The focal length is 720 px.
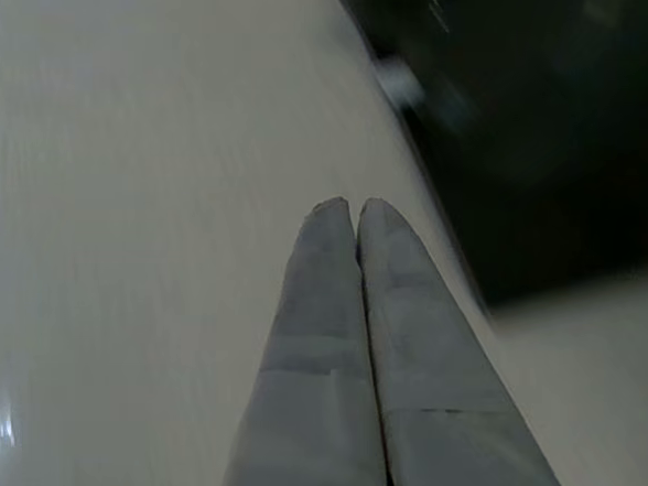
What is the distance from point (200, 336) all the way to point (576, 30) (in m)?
0.234

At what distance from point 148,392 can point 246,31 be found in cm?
24.2

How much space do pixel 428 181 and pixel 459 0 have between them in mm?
109

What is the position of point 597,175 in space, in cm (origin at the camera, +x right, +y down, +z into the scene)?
(16.3, -4.0, 43.9)

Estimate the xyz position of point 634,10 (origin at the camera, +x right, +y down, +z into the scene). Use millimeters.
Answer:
(124, -94, 297)

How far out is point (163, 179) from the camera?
416 mm

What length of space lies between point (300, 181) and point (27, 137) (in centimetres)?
16.9

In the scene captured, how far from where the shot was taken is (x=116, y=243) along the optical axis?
0.396 m

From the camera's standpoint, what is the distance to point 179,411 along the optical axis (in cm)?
36.8

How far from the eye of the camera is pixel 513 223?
41.7 cm

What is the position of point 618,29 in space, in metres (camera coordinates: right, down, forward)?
(0.122, -0.089, 0.308)

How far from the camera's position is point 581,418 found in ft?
1.283

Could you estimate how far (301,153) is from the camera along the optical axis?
42.7cm

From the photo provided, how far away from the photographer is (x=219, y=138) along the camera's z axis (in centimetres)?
43.0

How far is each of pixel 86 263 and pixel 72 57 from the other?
0.486 feet

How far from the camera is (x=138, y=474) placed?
0.358 m

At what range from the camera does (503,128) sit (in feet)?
1.255

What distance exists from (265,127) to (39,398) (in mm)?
202
